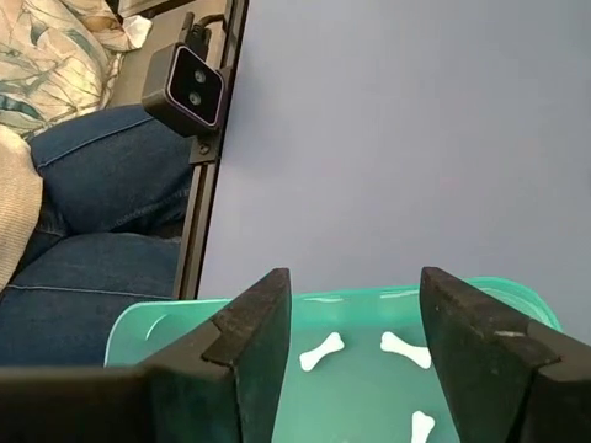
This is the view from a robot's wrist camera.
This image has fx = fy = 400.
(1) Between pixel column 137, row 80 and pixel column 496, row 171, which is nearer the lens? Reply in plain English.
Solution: Pixel column 496, row 171 is nearer the lens.
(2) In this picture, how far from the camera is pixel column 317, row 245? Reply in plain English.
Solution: Roughly 23 cm.
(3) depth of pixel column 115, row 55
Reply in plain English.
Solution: Depth: 231 cm.
